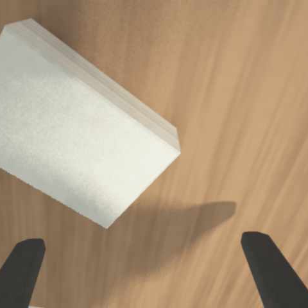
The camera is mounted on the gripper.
Query: How far away from the viewer does the surface at (307, 128) sit, in metres?
Result: 0.081 meters.
Query: At what distance from the camera does the block at (63, 125) appear, in metres?
Result: 0.063 meters.
Query: Quick one: depth of the surface at (152, 88), in metres?
Result: 0.075 meters.
Query: Can you see whether the surface at (202, 20) or the surface at (97, 249) is farther from the camera?
Result: The surface at (97, 249).
